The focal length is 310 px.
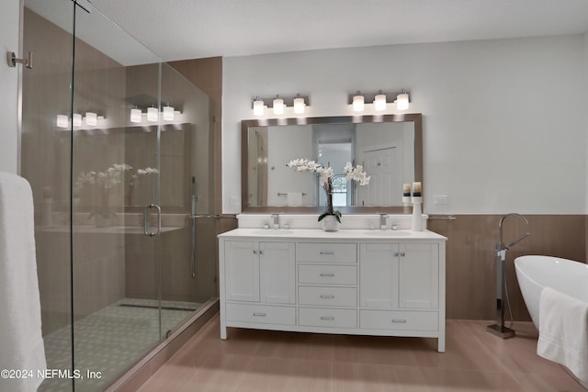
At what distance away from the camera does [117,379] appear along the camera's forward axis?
5.77ft

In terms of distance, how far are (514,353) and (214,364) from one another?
2171mm

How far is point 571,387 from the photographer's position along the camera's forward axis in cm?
184

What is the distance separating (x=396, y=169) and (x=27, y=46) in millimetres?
2729

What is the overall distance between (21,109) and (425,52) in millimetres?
3043

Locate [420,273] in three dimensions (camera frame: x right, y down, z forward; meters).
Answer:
(0.94, 0.57, 2.29)

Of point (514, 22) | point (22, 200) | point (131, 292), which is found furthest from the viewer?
point (514, 22)

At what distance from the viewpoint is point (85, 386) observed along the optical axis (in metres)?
1.59

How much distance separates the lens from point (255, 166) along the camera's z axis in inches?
121

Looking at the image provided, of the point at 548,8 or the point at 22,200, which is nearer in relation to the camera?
the point at 22,200

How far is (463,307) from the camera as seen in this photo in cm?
283

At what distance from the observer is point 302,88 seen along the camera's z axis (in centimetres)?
302

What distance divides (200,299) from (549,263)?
301 centimetres

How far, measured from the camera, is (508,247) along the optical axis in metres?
2.58

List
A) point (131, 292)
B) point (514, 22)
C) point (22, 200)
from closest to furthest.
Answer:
point (22, 200)
point (131, 292)
point (514, 22)

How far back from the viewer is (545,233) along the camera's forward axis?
275cm

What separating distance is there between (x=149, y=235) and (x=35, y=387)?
118 cm

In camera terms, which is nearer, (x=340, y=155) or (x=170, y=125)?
(x=170, y=125)

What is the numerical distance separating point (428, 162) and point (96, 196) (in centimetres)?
265

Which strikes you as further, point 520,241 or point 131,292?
point 520,241

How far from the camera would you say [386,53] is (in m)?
2.91

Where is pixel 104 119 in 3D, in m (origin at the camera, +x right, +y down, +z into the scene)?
(-1.13, -0.45, 1.84)

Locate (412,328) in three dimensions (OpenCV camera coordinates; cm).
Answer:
(88, 98, 229)
